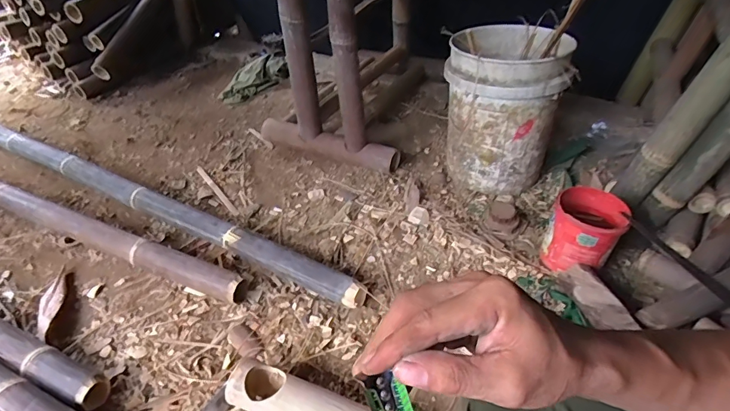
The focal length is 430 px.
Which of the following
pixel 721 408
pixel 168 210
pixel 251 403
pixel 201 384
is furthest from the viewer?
pixel 168 210

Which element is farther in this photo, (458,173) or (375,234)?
(458,173)

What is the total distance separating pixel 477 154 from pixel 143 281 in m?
0.865

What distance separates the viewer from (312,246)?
1060mm

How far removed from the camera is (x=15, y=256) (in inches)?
42.18

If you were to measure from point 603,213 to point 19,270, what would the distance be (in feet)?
4.450

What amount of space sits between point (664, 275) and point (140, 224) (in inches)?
50.05

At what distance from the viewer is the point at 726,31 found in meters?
0.939

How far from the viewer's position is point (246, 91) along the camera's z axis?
1751mm

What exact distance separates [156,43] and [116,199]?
0.982 meters

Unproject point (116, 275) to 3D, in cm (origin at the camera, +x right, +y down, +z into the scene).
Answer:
(-58.2, 16.4, 101.4)

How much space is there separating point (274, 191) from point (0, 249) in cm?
71.0

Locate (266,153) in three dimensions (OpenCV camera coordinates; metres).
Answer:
(-0.334, -0.177, 1.479)

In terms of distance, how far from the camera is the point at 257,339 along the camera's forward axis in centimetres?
86.1

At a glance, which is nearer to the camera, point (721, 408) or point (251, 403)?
point (721, 408)

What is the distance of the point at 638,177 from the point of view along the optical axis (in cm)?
101.6

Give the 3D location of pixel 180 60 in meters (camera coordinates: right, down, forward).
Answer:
(-0.846, -0.662, 1.986)

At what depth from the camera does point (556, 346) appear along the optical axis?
0.781 ft

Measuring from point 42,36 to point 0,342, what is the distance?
1524 millimetres

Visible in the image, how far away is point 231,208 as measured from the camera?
121.6 cm

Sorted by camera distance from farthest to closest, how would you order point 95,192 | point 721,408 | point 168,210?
1. point 95,192
2. point 168,210
3. point 721,408

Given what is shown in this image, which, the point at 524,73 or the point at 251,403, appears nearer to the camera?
the point at 251,403

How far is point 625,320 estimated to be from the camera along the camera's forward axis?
31.25 inches
